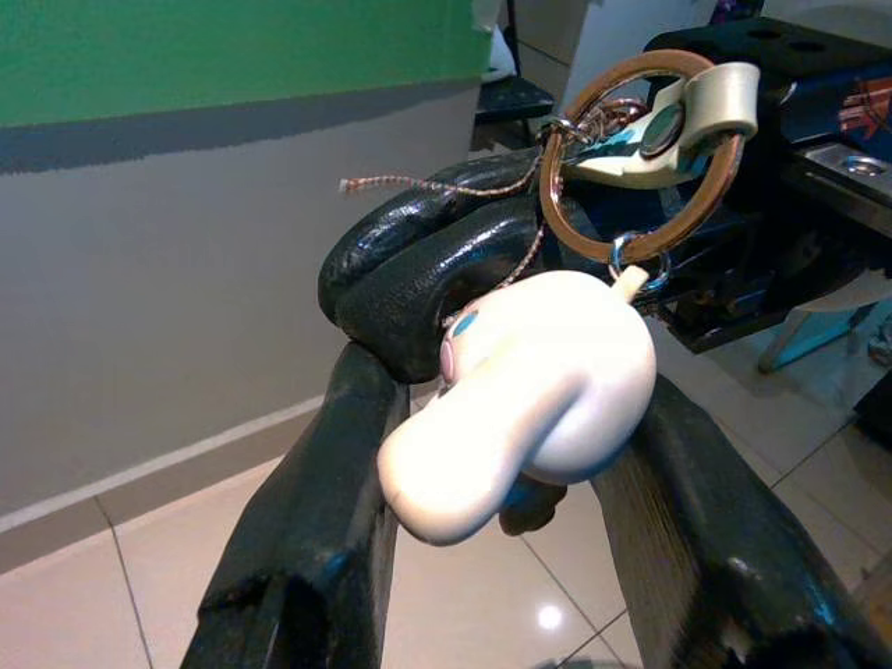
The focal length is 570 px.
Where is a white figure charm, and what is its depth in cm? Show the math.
Location: (547, 358)
Opposite edges: (378, 464), (648, 332)
Size in the image = sqrt((648 - 378)^2 + (464 - 332)^2) = 301 px
Actual size ≈ 3.7 cm
Depth = focal length * actual size / size in the image = 570 * 3.7 / 301 = 7.0 cm
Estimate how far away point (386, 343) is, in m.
0.087
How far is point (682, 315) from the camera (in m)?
0.125
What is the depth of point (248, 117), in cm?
54.3
